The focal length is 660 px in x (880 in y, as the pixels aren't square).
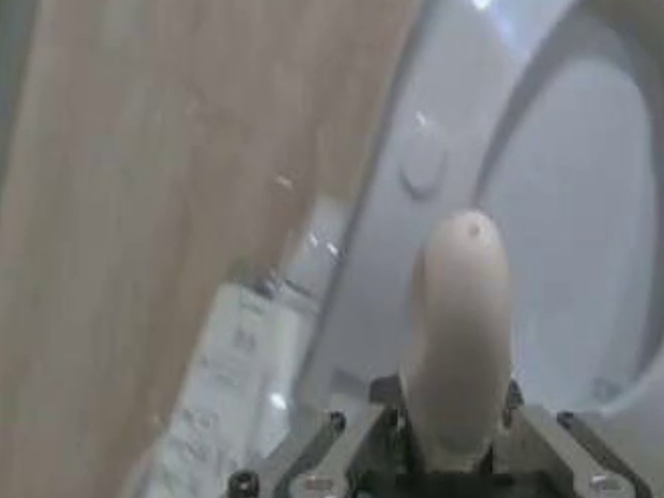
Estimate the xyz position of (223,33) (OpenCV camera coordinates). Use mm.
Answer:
(-134, -200, 817)

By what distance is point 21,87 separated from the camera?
831 mm

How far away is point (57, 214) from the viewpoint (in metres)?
0.87

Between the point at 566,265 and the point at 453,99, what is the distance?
18.4 cm

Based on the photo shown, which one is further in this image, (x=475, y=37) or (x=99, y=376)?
(x=99, y=376)

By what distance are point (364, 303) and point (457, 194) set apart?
0.10 m

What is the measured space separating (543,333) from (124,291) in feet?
1.79

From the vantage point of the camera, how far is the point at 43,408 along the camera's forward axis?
0.94 metres

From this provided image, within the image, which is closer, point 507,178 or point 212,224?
point 507,178

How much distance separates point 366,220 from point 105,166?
0.46 meters

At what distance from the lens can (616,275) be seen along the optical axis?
0.60 m

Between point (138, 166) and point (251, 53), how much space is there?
6.98 inches

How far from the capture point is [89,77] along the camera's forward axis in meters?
0.83

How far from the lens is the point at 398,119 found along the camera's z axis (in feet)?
1.67

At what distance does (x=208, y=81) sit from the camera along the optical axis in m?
0.83

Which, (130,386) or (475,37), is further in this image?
(130,386)

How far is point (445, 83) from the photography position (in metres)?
0.51

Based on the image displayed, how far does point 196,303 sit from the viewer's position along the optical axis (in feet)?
2.99

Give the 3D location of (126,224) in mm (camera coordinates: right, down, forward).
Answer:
(-258, -24, 864)

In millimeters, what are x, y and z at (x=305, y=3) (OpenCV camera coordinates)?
(-33, -229, 808)

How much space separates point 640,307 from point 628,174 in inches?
3.73
